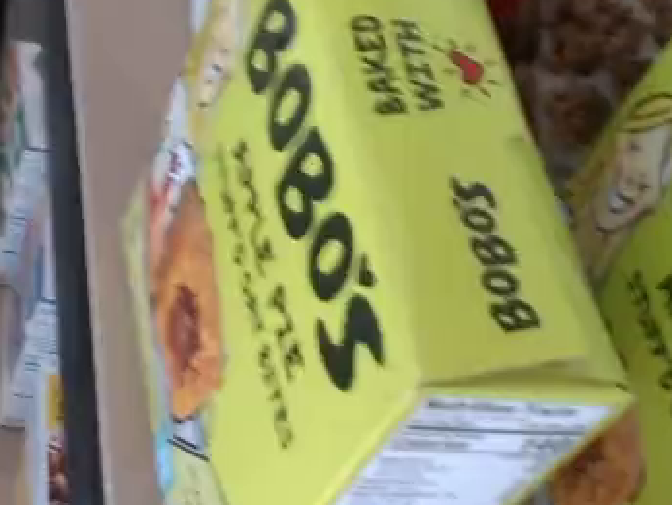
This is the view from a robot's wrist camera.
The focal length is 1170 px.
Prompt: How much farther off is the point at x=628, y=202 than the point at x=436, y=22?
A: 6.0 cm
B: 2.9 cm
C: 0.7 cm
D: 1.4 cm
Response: A

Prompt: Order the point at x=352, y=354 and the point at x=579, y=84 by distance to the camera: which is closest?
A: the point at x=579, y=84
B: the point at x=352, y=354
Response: B

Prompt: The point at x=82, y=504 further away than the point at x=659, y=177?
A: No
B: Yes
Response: B

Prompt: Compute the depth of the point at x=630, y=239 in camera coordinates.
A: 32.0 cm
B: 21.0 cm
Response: A

